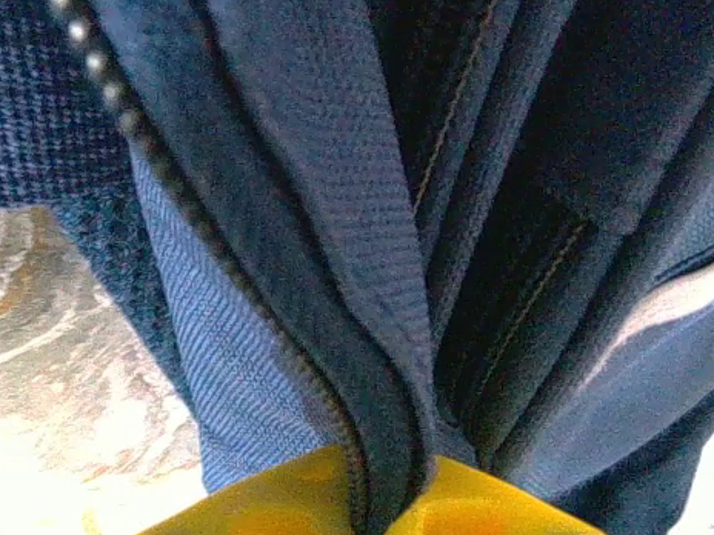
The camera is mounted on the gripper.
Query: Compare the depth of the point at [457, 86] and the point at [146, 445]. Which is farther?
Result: the point at [146, 445]
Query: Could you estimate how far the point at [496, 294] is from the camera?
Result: 11.0cm
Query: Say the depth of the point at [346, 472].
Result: 7.9cm
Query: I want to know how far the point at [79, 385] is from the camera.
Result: 10.8cm
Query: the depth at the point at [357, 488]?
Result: 7.3cm
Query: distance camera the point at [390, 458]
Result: 7.1cm
